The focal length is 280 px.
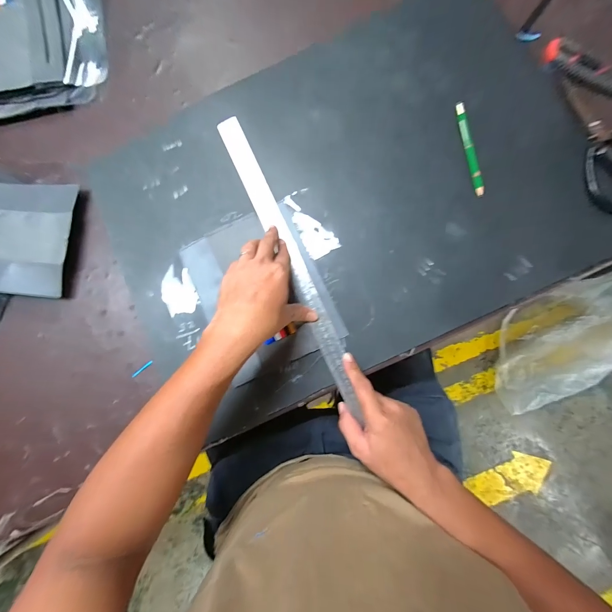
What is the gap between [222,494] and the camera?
462mm

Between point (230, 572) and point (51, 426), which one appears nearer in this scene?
point (230, 572)

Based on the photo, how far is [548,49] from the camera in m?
0.397

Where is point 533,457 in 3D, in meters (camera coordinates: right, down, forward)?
(0.855, 0.569, 1.063)

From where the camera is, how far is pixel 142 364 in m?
0.418

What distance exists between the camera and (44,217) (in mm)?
443

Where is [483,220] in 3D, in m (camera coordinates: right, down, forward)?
(0.241, -0.117, 0.385)

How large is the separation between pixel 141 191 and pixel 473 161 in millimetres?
490

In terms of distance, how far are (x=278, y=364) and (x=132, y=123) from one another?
0.453 metres

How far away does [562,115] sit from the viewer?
1.274ft

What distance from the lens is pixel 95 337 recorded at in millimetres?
423

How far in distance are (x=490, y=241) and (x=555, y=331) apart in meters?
0.909

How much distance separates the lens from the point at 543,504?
3.462 feet

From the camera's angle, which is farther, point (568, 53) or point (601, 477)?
point (601, 477)

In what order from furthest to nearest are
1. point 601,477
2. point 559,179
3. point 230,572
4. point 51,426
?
point 601,477 → point 51,426 → point 559,179 → point 230,572

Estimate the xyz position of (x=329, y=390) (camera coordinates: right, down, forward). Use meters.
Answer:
(0.033, 0.116, 0.389)

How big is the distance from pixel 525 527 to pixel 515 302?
115.4cm

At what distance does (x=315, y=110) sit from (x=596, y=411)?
57.16 inches

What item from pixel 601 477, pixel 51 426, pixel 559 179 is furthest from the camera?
pixel 601 477

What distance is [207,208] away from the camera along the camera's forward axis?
428 millimetres

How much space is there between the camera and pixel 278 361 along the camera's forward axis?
1.291 ft

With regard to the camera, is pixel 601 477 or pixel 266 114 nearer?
pixel 266 114

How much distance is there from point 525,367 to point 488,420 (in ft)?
0.789
